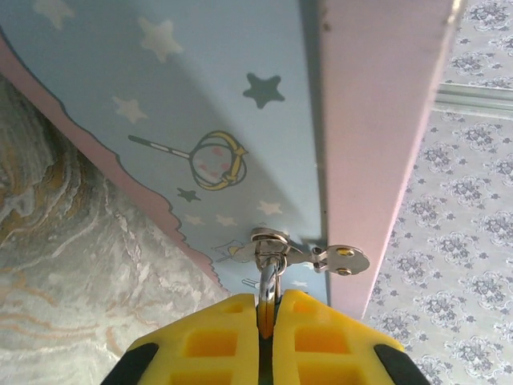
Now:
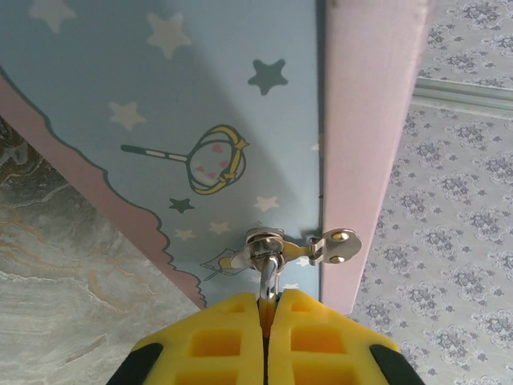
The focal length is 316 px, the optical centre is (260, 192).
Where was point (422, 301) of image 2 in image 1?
[441, 311]
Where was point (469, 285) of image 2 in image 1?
[489, 294]
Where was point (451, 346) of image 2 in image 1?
[475, 358]
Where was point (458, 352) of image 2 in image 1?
[483, 365]
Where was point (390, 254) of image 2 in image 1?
[404, 264]
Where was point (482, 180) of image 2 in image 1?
[495, 183]
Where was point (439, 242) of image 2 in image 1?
[454, 249]
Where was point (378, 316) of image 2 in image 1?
[396, 329]
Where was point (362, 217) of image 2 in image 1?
moved
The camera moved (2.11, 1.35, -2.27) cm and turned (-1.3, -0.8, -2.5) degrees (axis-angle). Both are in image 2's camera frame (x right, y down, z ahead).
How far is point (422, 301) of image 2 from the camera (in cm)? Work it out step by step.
Match in image 1: (441, 311)
Lens distortion: small
Corrected for the turn = (441, 311) rotated by (1.3, 0.8, 2.5) degrees = (440, 312)
Shift in x = 440 − 422 = 18 px
Pixels from centre = 440 − 260 = 180 px
Depth = (focal length × move right − pixels from centre × move ahead) / shift = (316 × 2.11 − 180 × (-2.27)) / 18 = (666.76 − (-408.6)) / 18 = 1075.36 / 18 = 59.7 cm
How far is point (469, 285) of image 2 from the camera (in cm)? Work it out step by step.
Match in image 1: (489, 294)
Lens distortion: small
Corrected for the turn = (489, 294) rotated by (1.3, 0.8, 2.5) degrees = (490, 297)
Shift in x = 490 − 469 = 21 px
Pixels from centre = 490 − 260 = 230 px
Depth = (focal length × move right − pixels from centre × move ahead) / shift = (316 × 2.11 − 230 × (-2.27)) / 21 = (666.76 − (-522.1)) / 21 = 1188.86 / 21 = 56.6 cm
